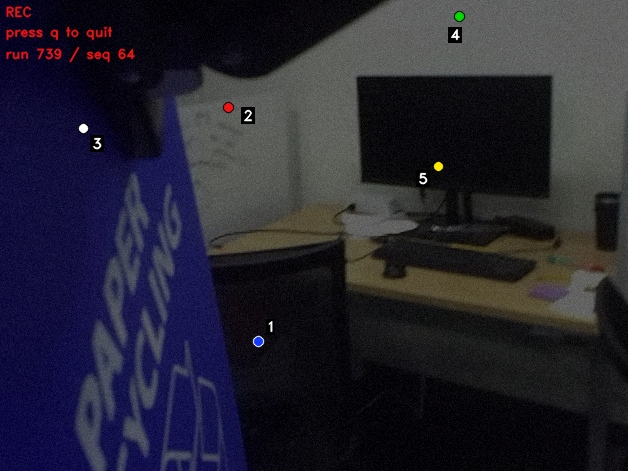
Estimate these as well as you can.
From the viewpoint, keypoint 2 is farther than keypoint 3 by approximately 2.6 m.
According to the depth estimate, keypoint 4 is 2.5 m from the camera.
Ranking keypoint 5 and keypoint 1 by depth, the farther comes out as keypoint 5.
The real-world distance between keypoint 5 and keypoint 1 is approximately 1.1 m.
